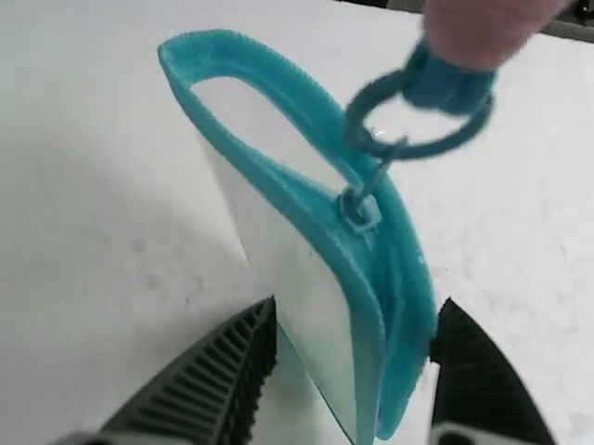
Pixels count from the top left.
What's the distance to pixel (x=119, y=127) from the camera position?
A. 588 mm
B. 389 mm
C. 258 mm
B. 389 mm
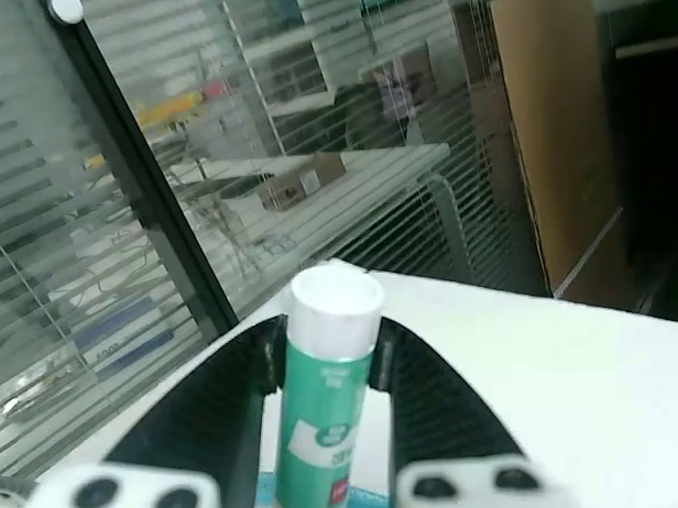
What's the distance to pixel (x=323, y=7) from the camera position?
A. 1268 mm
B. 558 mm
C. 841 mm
C. 841 mm
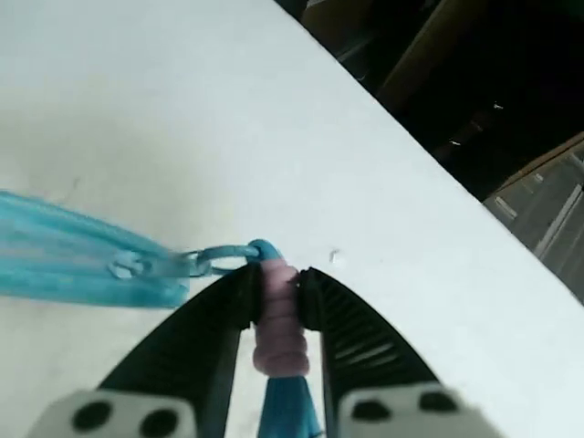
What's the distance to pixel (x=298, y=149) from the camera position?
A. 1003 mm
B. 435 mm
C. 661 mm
B. 435 mm
